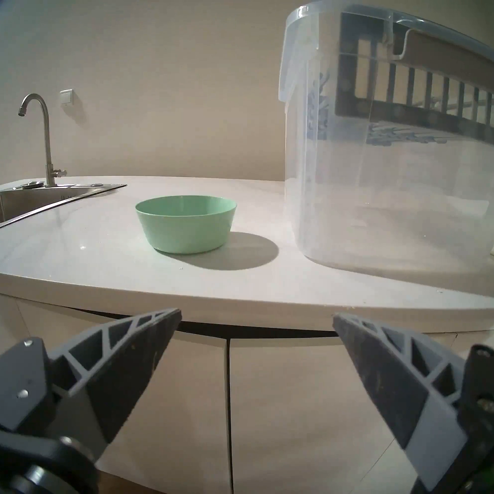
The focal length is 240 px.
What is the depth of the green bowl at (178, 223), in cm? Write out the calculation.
Real size ~ 9.7 cm
Edge pixels: (141, 224), (231, 224)
Size in the image = 231 - 141 = 90 px
Distance = focal length * real size / size in the image = 240 * 9.7 / 90 = 25.9 cm
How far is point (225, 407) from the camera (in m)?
0.212
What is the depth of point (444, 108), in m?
0.174
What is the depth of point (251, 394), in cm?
20.5
